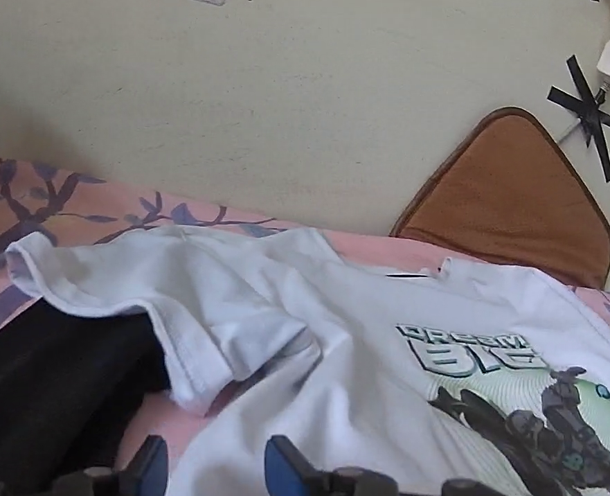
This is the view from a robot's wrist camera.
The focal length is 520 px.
Find the distance between the long black garment at (17, 406) and the camera. Give it in cm. Reply in plain English.

I'd estimate 17.6 centimetres.

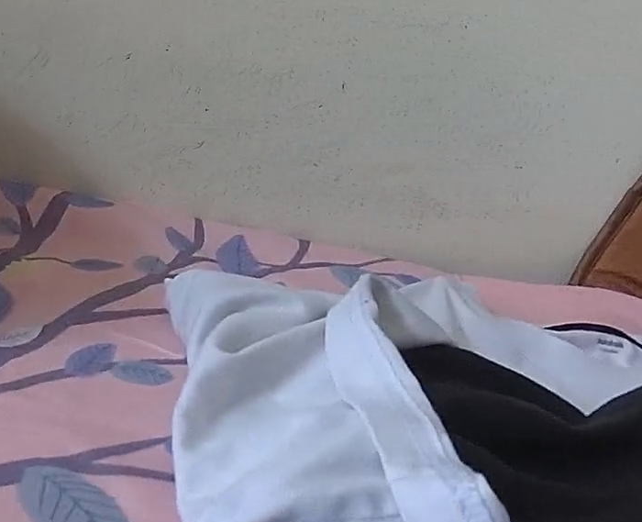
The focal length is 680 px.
Find the distance between the spot at (240, 40) and the camera. Give it in cm. Reply in plain English.

I'd estimate 37.8 centimetres.

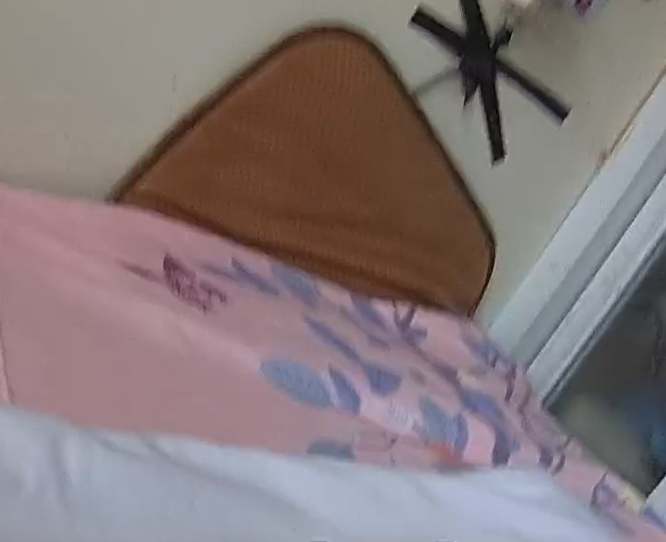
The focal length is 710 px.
Find the distance between the pink flowered bedspread at (110, 305) and the camera. Give it in cm. Reply in plain English.

I'd estimate 36.0 centimetres.

